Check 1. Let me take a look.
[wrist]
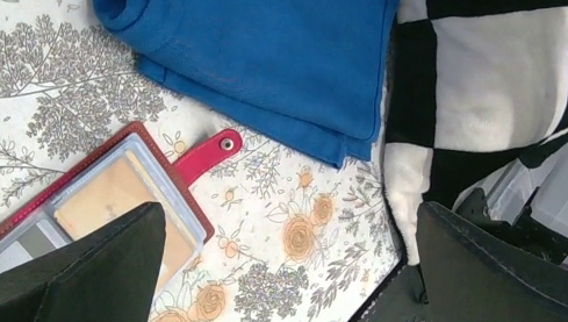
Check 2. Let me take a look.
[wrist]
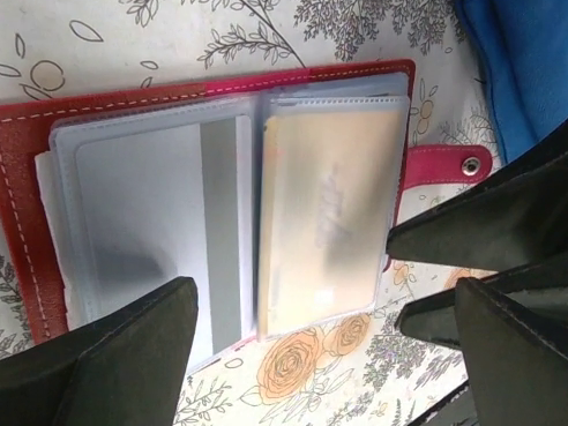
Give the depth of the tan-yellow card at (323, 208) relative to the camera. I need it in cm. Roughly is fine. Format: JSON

{"value_cm": 19}

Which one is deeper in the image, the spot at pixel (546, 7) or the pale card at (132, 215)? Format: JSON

{"value": "spot at pixel (546, 7)"}

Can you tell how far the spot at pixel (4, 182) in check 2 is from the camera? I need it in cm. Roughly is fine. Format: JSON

{"value_cm": 13}

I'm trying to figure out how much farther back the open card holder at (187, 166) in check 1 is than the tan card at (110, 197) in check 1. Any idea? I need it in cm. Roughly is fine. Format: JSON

{"value_cm": 6}

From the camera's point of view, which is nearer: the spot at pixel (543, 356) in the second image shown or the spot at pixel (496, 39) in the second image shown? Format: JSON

{"value": "spot at pixel (543, 356) in the second image shown"}

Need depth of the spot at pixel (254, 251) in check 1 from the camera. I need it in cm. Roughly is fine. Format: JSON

{"value_cm": 41}

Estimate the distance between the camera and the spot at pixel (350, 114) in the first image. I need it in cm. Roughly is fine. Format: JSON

{"value_cm": 47}

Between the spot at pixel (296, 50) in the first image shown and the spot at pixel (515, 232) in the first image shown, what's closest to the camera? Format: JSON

{"value": "spot at pixel (296, 50) in the first image shown"}

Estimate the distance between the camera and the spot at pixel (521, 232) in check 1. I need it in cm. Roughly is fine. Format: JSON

{"value_cm": 55}

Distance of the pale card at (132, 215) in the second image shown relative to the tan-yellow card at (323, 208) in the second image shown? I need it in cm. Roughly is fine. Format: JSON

{"value_cm": 7}

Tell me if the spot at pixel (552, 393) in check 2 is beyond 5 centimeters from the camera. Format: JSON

{"value": true}

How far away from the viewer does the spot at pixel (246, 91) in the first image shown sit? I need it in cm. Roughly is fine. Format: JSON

{"value_cm": 38}

